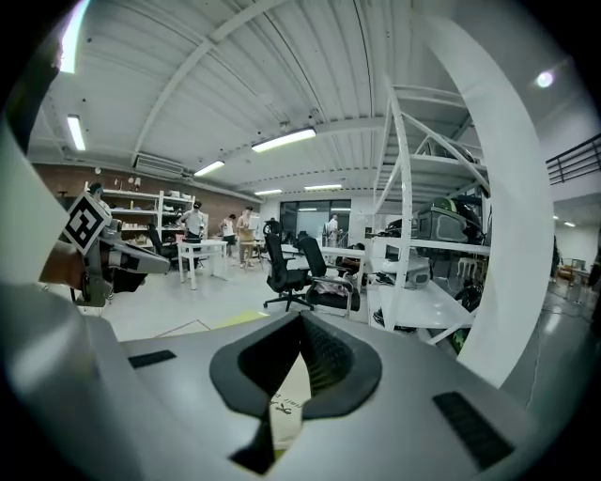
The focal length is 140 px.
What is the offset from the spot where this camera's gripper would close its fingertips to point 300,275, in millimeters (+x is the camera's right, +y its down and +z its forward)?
(-1, 385, 1698)

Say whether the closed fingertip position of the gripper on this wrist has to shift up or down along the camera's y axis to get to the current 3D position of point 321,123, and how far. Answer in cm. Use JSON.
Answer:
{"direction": "up", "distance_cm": 204.6}

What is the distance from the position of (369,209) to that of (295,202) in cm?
272.0

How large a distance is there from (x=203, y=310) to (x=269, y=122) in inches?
119.99

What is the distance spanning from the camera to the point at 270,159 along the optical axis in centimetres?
332.9

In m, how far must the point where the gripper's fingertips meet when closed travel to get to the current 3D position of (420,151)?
1.158

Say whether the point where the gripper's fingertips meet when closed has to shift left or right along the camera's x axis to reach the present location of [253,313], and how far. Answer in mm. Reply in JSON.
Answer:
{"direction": "left", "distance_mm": 213}

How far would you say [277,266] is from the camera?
5.393ft

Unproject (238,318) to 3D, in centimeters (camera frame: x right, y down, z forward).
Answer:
(-26.4, 32.5, 52.8)

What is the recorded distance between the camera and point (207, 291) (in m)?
2.031

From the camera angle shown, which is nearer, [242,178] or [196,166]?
[196,166]

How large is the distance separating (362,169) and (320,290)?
12.070 ft

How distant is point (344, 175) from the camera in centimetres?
378.8

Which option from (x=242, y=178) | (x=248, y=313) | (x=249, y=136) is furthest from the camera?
(x=242, y=178)

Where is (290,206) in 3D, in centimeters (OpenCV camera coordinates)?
(-42.0, -137.0, 533.2)

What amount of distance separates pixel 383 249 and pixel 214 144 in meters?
5.626

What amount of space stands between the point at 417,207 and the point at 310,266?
4.874ft

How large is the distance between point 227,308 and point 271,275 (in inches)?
31.04

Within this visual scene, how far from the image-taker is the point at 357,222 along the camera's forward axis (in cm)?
486.1

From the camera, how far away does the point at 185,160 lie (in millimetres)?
2836

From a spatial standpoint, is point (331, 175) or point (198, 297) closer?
point (198, 297)

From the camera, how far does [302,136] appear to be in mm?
1876

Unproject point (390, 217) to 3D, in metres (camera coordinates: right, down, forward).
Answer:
(2.903, -0.803, 4.182)

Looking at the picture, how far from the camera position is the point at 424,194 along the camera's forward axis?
100.1 cm

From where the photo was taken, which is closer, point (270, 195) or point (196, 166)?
point (196, 166)

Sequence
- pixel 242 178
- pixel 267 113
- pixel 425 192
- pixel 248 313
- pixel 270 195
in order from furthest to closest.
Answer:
pixel 270 195 > pixel 242 178 > pixel 267 113 > pixel 425 192 > pixel 248 313

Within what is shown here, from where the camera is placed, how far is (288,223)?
543.4 centimetres
